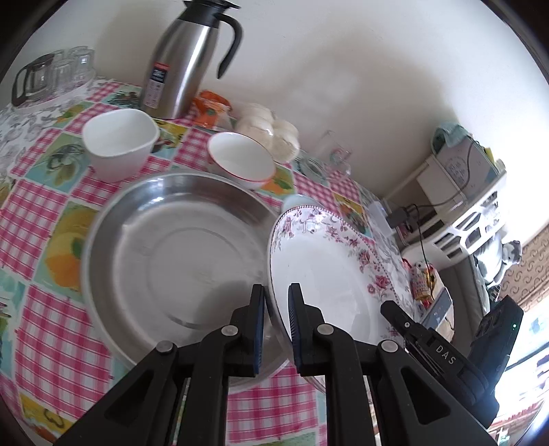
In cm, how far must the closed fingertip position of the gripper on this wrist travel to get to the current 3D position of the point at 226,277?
10.8

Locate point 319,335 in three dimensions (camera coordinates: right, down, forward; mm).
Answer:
(18, 39, 74)

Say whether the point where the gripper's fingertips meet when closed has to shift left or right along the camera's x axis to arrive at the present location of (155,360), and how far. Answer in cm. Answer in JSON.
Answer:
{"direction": "left", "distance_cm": 4.1}

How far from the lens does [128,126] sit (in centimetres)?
23.7

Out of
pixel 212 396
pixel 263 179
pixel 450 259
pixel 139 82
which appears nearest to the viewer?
pixel 212 396

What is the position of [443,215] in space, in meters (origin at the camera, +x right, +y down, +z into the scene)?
(0.546, -0.066, 0.511)

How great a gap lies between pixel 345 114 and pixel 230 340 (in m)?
0.637

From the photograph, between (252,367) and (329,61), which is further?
(329,61)

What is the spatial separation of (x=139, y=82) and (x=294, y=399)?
74.1cm

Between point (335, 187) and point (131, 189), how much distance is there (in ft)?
1.630

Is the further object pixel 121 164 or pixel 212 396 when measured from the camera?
pixel 121 164

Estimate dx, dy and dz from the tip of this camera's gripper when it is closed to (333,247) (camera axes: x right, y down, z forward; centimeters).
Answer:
(6.6, -2.2, 9.3)

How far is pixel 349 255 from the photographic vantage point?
230 mm

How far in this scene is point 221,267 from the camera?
0.229m

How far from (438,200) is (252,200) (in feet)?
2.105

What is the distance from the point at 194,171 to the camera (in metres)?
0.231

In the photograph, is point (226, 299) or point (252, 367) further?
point (226, 299)

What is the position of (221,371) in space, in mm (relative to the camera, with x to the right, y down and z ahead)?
(-17, 43, 56)

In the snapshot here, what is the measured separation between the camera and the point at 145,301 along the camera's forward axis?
0.163 m

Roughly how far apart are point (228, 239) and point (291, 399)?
8.54 inches

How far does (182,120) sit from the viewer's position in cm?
37.4

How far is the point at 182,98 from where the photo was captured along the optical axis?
0.333 m

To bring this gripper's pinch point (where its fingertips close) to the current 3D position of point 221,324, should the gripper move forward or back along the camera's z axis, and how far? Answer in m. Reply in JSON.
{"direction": "forward", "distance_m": 0.064}

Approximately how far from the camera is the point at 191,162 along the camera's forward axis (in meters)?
0.321

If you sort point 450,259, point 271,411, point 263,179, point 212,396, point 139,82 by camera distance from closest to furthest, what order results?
point 212,396
point 271,411
point 263,179
point 139,82
point 450,259

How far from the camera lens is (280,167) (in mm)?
456

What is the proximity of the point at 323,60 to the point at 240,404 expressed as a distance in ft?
2.258
